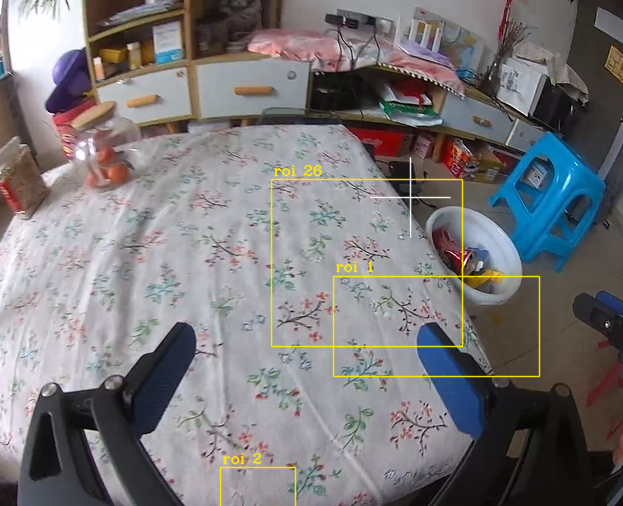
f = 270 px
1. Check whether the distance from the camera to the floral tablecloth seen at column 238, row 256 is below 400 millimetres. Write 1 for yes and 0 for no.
1
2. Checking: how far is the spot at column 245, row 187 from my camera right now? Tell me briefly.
Close to 363 millimetres.
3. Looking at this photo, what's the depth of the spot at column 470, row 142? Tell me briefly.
About 1015 millimetres.
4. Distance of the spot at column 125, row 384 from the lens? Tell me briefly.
61 millimetres, roughly.
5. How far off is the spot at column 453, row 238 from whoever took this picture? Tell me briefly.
Roughly 451 millimetres from the viewpoint.
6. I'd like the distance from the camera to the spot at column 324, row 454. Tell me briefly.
Maybe 167 millimetres.
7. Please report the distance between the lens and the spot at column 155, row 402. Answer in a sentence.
The camera is 67 millimetres from the spot at column 155, row 402.
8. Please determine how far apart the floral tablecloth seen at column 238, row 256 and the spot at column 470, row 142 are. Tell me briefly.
Roughly 1229 millimetres.
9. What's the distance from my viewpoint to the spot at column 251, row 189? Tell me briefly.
About 360 millimetres from the camera.
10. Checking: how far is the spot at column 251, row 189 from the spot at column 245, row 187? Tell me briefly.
Best guess: 11 millimetres.
